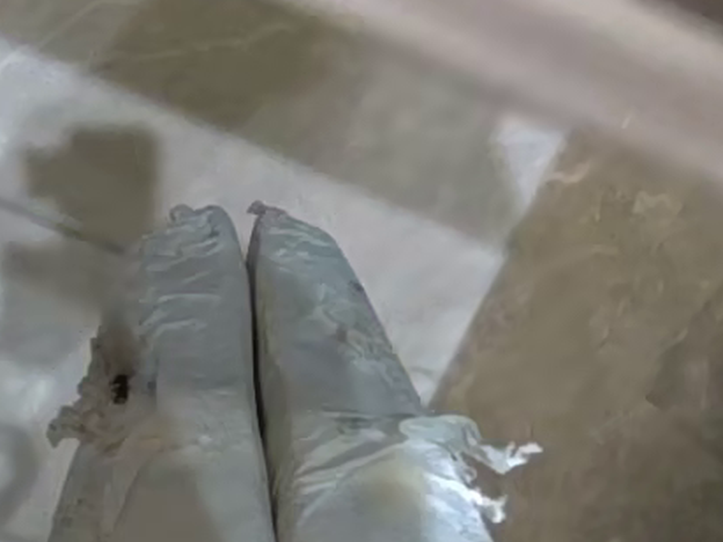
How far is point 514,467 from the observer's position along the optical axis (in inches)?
24.51

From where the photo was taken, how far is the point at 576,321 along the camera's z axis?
0.627 m

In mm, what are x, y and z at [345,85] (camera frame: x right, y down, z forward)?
(-12, -108, 681)

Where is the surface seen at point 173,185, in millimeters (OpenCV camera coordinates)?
(-114, -50, 672)

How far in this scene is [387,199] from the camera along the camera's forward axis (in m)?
0.705

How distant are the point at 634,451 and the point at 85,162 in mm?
338

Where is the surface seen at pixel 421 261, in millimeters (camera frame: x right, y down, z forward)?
(33, -5, 720)

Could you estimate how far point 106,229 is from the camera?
0.667 meters

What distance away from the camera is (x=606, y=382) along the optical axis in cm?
58.0

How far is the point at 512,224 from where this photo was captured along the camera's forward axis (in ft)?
2.392

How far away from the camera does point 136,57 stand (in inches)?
25.45

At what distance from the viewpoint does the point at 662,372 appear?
544 millimetres

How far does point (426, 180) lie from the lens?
708 mm

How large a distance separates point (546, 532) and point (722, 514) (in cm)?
11.7
